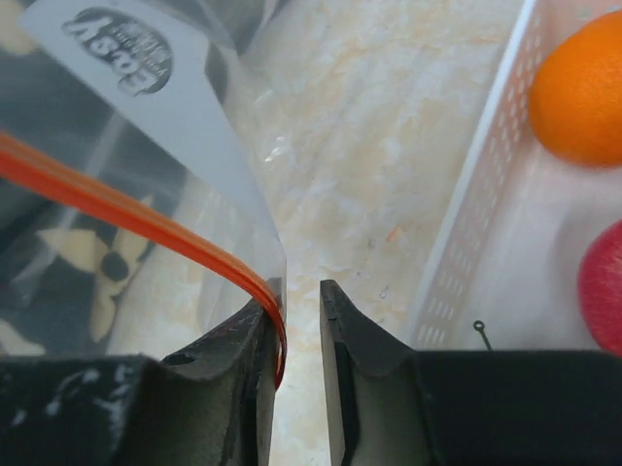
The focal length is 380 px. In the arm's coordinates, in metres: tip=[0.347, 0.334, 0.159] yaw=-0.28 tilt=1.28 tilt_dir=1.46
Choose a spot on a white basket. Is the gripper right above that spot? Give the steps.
White basket: at (526, 214)
Going straight down, the gripper lands at: (399, 328)
Offset right in the image ~ 0.090 m
Offset up in the image ~ 0.066 m
Image right, in the arm's axes = (cos(yaw), sin(yaw)) = (cos(-0.28), sin(-0.28)) = (0.961, -0.276)
Image up, in the arm's axes = (-sin(yaw), cos(yaw)) = (0.276, 0.961)
Move = offset right * image right + offset up * image up = 0.090 * (0.961, -0.276) + 0.066 * (0.276, 0.961) = (0.105, 0.039) m
Goal = tip + move = (0.347, 0.334) + (0.105, 0.039) = (0.452, 0.373) m
Length of the move = sqrt(0.105**2 + 0.039**2) = 0.112 m
Lined up (within 0.02 m)? 0.112 >= 0.02, so no
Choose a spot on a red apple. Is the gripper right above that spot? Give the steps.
Red apple: at (599, 282)
Going straight down, the gripper lands at: (399, 328)
Offset right in the image ~ 0.109 m
Offset up in the image ~ 0.006 m
Image right, in the arm's axes = (cos(yaw), sin(yaw)) = (cos(-0.28), sin(-0.28)) = (0.961, -0.276)
Image up, in the arm's axes = (-sin(yaw), cos(yaw)) = (0.276, 0.961)
Move = offset right * image right + offset up * image up = 0.109 * (0.961, -0.276) + 0.006 * (0.276, 0.961) = (0.106, -0.024) m
Goal = tip + move = (0.347, 0.334) + (0.106, -0.024) = (0.453, 0.310) m
Length of the move = sqrt(0.106**2 + (-0.024)**2) = 0.109 m
Lined up (within 0.02 m)? 0.109 >= 0.02, so no
